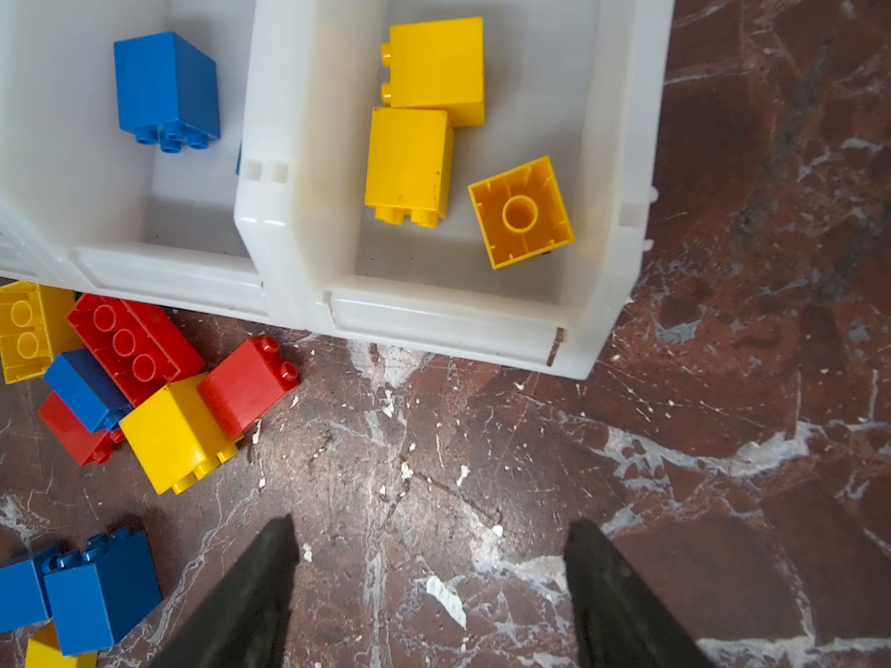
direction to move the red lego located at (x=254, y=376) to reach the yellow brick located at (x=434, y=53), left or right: right
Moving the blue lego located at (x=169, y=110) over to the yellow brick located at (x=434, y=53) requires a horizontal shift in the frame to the right.
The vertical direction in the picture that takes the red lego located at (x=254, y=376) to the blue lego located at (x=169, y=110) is up.
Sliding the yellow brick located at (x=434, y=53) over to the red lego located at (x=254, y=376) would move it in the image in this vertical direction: down.
